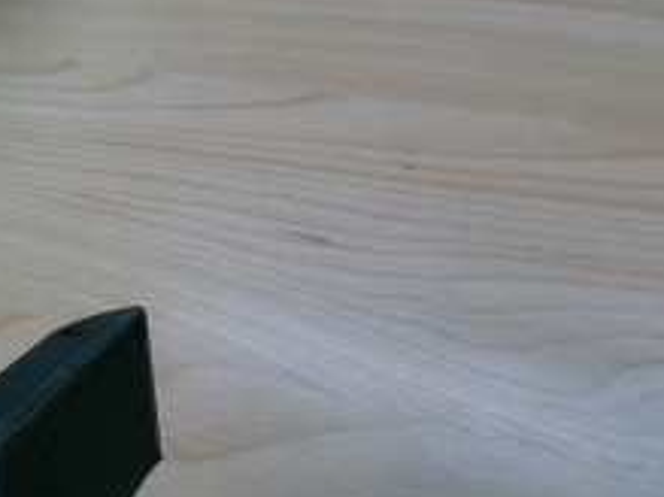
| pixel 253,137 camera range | 207 millimeters. |
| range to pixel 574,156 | 179 millimeters. |
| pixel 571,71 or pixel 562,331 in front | Pixel 562,331. |
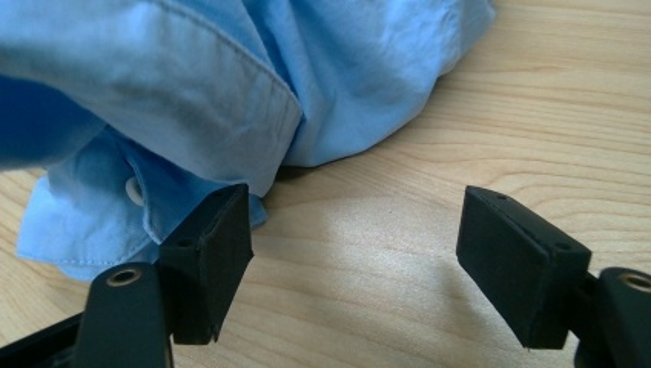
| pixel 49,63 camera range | 53 millimeters. |
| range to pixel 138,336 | 50 millimeters. |
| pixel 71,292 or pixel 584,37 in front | Pixel 71,292. |
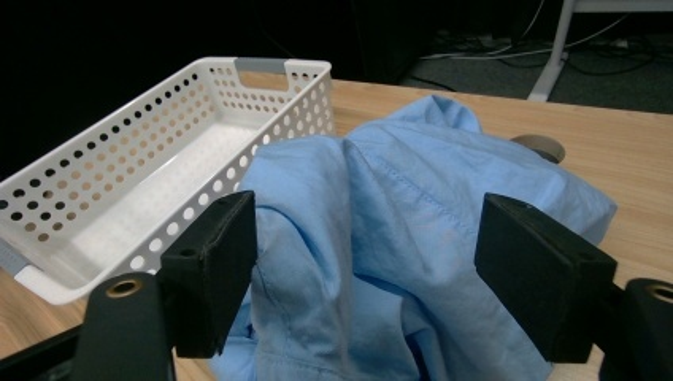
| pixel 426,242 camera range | 155 millimeters. |
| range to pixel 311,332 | 92 millimeters. |
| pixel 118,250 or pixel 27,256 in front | Pixel 27,256. |
